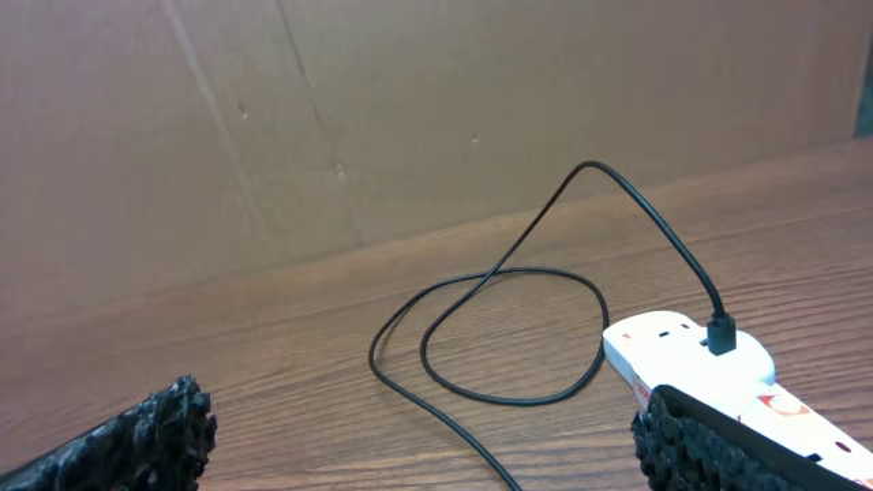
What's the sideways correction so the jaws line up with the power strip near column 716, row 383? No need to be exact. 0.15 m right
how much further does the gripper need to advance to be level with the power strip near column 716, row 383
No need to be exact. 0.11 m
